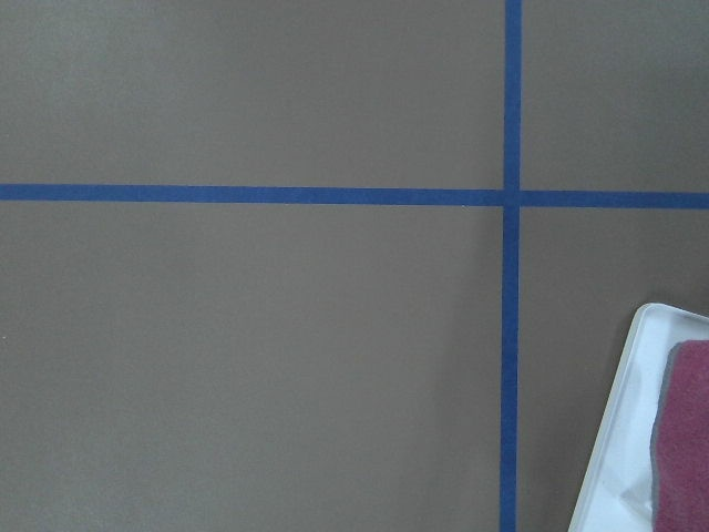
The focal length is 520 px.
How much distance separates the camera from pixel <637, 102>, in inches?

12.4 inches

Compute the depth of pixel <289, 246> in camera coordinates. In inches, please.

12.4 inches

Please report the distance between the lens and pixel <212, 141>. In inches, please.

12.4 inches

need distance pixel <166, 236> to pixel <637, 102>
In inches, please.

11.8 inches

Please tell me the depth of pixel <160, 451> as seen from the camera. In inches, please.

12.4 inches

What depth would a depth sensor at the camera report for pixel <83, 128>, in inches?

12.4 inches

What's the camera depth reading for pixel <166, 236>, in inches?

12.4 inches

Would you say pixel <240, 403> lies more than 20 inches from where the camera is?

no

